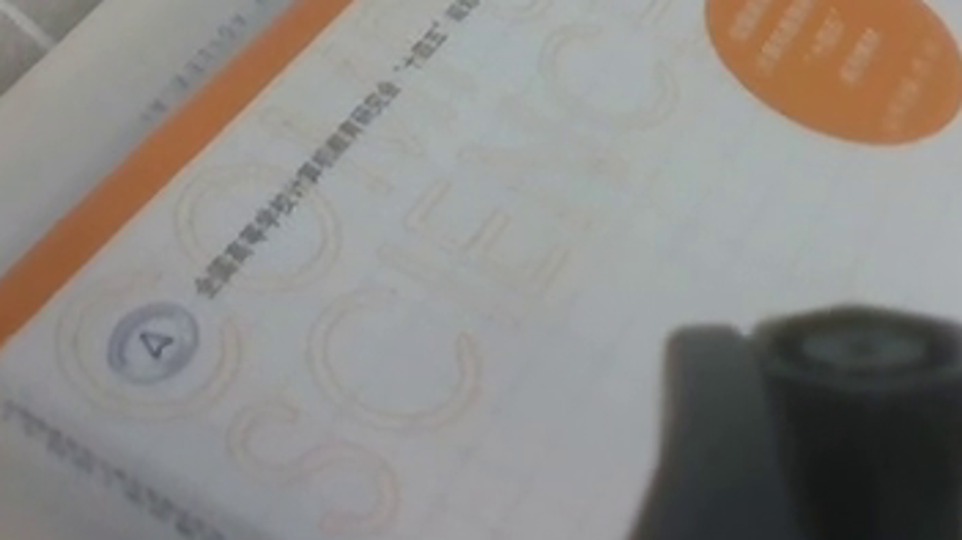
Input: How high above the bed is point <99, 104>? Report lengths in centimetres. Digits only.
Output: 0.0
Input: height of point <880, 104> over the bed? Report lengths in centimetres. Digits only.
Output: 1.9
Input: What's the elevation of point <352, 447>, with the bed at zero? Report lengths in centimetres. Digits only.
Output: 1.9
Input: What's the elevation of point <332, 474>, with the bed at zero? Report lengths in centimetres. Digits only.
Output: 1.9
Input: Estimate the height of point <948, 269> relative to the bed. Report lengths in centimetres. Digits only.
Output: 1.8
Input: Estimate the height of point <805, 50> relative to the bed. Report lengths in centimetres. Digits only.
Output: 1.9
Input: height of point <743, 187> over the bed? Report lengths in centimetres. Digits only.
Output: 1.9
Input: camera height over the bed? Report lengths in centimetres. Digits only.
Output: 21.4
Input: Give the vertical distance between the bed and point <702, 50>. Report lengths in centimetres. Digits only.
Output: 1.9
